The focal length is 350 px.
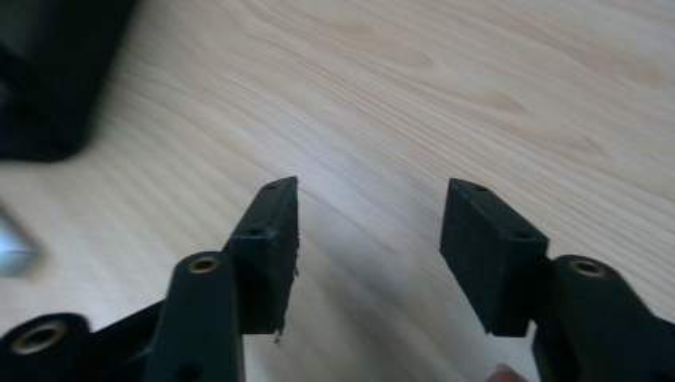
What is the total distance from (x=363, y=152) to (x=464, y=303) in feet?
0.240

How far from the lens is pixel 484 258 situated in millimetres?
78

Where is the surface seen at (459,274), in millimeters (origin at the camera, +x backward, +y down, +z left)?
(-90, 22, -32)

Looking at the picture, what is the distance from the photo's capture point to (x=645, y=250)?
0.127 metres

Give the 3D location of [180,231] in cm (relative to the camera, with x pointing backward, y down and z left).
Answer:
(-13.5, 1.6, 6.1)

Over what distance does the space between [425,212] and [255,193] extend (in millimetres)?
70

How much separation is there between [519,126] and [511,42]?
0.062 m

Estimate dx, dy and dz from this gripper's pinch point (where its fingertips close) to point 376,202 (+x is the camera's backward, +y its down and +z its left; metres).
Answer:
(-0.028, -0.002, -0.007)

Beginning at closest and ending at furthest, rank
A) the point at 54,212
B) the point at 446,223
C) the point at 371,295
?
the point at 446,223
the point at 371,295
the point at 54,212

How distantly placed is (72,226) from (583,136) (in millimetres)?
222

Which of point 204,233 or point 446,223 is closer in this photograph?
point 446,223

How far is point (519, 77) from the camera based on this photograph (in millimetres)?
176

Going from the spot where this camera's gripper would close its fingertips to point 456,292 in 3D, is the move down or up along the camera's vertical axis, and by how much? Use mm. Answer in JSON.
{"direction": "down", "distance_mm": 29}

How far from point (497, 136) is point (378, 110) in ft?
0.183

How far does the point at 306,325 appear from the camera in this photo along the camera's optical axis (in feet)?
0.381

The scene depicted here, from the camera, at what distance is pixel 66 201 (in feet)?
0.474

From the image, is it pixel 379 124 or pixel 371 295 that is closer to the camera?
pixel 371 295

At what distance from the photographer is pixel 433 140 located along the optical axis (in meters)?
0.156

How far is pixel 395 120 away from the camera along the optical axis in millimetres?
163

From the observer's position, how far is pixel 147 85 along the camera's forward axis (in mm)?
180

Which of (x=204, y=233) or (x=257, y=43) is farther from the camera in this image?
(x=257, y=43)

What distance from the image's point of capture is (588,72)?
17.6cm

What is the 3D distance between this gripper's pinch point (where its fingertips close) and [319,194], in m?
0.035

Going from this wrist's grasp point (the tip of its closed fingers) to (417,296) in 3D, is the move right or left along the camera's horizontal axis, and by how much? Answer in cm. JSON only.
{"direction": "right", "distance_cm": 1.9}

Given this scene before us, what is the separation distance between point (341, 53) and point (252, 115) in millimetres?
62

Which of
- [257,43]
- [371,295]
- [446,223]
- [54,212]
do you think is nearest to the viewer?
[446,223]

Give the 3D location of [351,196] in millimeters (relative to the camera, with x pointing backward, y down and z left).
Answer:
(-142, 2, -6)
